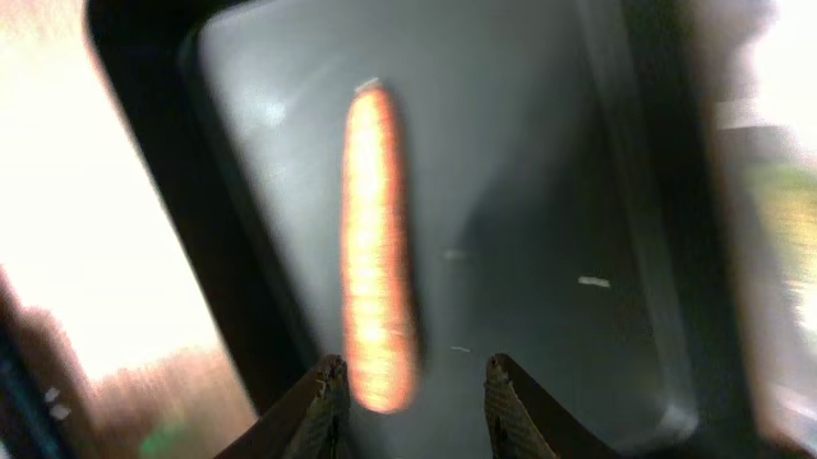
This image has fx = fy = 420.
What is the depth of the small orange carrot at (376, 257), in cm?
17.0
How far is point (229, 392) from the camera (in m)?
0.196
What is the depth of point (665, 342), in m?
0.195
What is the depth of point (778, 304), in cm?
18.9
